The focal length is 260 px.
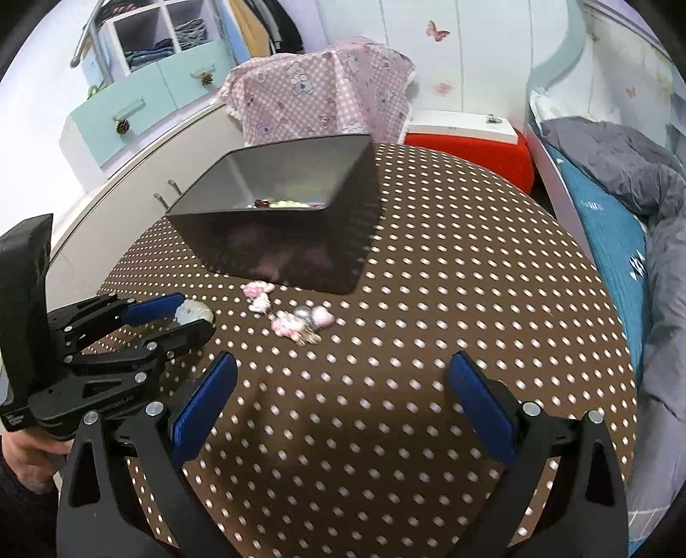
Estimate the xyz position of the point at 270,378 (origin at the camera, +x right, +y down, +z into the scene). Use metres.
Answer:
(-0.041, 0.057, 0.144)

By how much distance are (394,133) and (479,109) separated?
598 millimetres

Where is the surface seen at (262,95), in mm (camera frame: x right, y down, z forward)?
(-298, -699, 791)

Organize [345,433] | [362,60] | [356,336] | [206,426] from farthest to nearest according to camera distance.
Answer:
[362,60]
[356,336]
[345,433]
[206,426]

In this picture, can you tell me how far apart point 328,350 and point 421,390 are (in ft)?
0.19

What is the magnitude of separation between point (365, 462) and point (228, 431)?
0.08 meters

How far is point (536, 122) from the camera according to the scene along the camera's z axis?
850 mm

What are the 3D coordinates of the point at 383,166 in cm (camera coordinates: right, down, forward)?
(4.4, -11.9, 25.9)

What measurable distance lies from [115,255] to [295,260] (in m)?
0.75

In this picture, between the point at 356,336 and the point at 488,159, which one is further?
the point at 488,159

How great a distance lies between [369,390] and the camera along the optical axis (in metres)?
0.13

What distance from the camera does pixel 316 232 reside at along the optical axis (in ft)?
0.43

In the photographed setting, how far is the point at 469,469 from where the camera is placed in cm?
9.1

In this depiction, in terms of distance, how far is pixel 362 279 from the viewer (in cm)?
17.6

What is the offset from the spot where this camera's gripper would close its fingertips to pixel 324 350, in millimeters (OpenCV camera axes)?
(-11, 4, 20)

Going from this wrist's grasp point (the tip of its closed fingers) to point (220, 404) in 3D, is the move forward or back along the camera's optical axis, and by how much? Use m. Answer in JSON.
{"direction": "back", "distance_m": 0.040}

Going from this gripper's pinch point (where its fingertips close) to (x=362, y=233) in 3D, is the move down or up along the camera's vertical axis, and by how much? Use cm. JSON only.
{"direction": "up", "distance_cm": 6.7}

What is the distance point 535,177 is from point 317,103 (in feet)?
3.84

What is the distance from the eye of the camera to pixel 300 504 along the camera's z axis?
0.10 meters

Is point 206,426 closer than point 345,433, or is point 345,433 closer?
point 206,426

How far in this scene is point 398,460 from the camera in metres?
0.10

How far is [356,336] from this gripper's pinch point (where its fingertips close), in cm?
2.3

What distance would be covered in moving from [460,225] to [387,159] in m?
0.13

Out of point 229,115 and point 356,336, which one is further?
point 229,115

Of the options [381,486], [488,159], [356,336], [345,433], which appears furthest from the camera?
[488,159]

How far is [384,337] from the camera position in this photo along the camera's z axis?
14.7 cm

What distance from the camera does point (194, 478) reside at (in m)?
0.11
